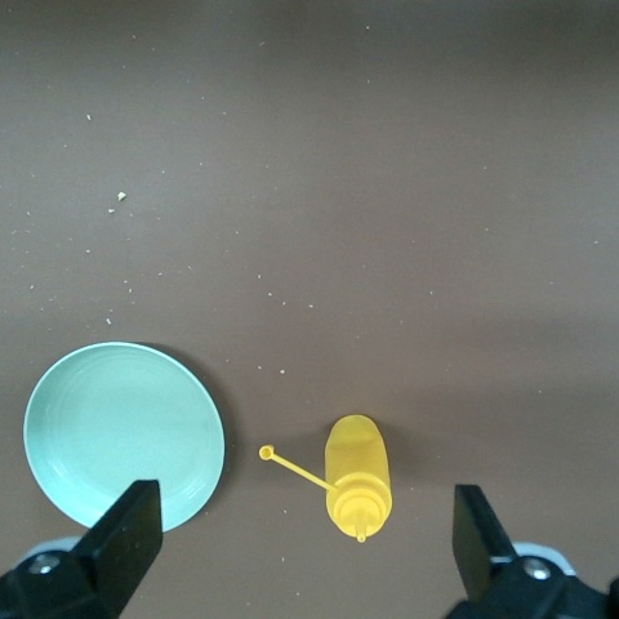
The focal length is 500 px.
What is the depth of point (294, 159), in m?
0.466
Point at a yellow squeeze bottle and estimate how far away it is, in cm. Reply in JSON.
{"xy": [360, 502], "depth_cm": 34.5}
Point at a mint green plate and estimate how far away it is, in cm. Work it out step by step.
Location: (119, 415)
Opposite edges: (23, 430), (223, 440)
Apparent size = √((223 - 23)² + (440 - 430)²) = 200 px
Real size ≈ 19.8 cm
Depth = focal length × real size / apparent size = 500 × 19.8 / 200 = 49.5 cm
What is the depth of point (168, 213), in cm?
47.7
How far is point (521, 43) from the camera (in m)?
0.447
